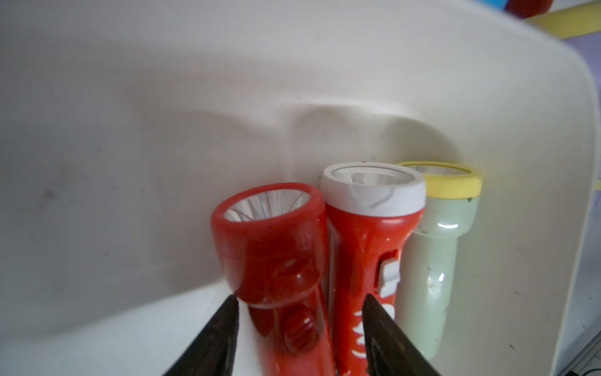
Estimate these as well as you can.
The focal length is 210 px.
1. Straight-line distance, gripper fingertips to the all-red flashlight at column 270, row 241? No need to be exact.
The gap is 0.04 m.
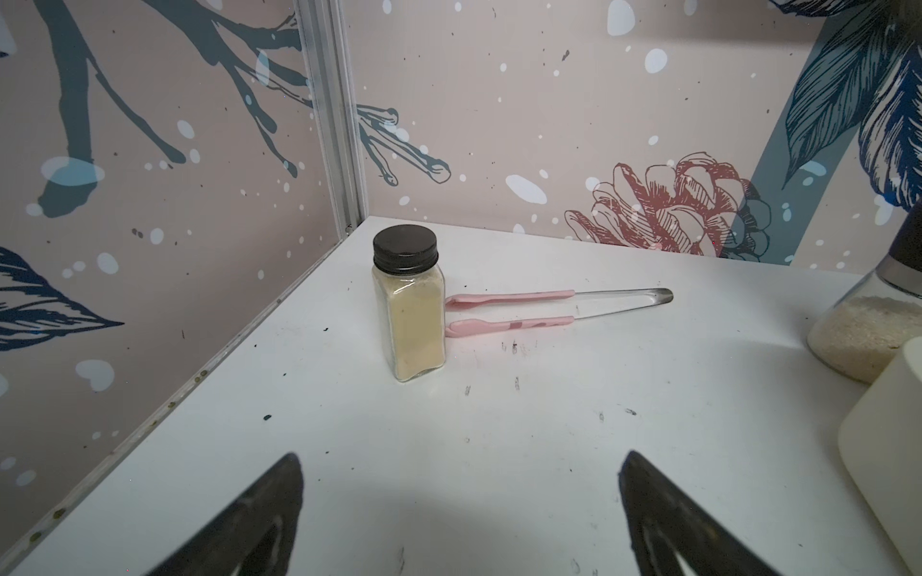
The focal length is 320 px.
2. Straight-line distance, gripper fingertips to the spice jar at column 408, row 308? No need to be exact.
The gap is 0.13 m.
